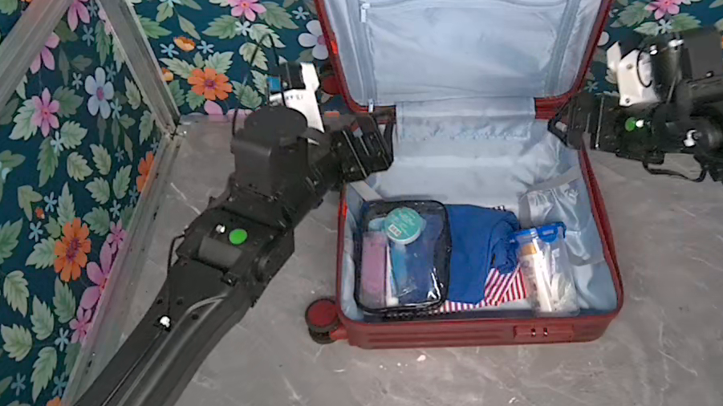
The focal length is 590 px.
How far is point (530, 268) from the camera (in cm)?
90.6
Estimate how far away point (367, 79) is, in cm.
100.9
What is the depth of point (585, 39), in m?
0.930
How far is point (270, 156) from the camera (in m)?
0.511
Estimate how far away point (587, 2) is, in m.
0.851
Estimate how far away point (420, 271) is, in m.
0.931
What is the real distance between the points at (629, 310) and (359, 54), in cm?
60.4
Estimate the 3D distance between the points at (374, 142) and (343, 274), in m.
0.324
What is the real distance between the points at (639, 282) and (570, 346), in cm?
17.3
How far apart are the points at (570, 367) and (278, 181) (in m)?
0.584
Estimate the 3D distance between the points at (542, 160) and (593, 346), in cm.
36.8
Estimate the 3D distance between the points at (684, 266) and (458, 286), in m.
0.405
